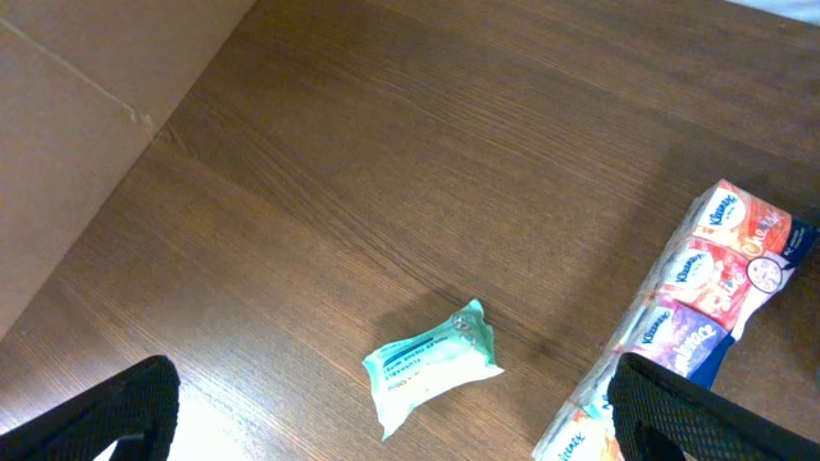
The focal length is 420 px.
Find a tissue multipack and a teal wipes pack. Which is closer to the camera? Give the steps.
Tissue multipack: at (700, 301), depth ≈ 30.1 cm
Teal wipes pack: at (429, 363), depth ≈ 33.7 cm
Depths: 30.1 < 33.7
Closer: tissue multipack
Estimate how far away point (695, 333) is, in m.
0.293
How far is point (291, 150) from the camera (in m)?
0.474
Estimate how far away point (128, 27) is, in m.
0.437
